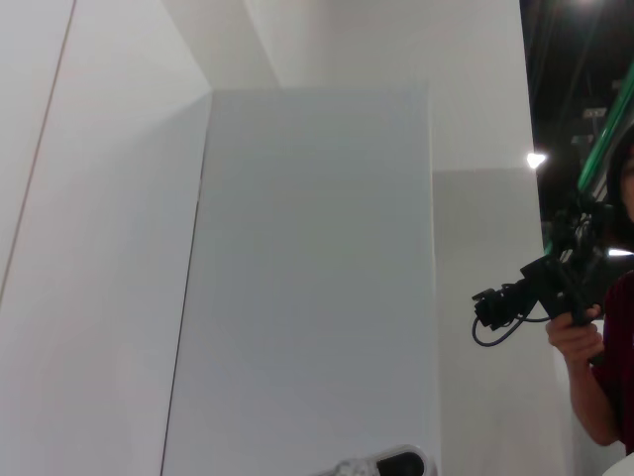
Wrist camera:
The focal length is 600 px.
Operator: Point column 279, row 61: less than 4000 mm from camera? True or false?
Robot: True.
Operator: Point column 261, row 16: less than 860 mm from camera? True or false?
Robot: False.
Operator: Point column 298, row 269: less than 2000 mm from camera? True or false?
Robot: True.
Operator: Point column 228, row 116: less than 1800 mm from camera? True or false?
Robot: True.
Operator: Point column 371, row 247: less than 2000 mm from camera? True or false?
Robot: True.
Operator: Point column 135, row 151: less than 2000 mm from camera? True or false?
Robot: True.
